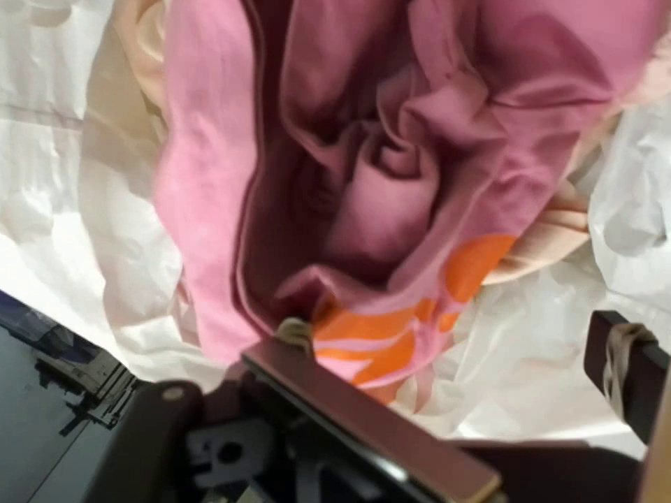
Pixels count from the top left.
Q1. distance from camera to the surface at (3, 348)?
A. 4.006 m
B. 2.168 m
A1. A.

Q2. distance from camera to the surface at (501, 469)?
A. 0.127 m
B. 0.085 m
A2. B.

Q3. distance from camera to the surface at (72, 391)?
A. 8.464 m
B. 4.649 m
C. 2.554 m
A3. B.

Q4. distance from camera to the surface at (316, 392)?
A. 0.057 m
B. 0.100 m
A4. B.

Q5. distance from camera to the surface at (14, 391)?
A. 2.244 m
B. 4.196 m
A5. B.

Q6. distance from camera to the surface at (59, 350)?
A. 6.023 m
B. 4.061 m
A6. B.

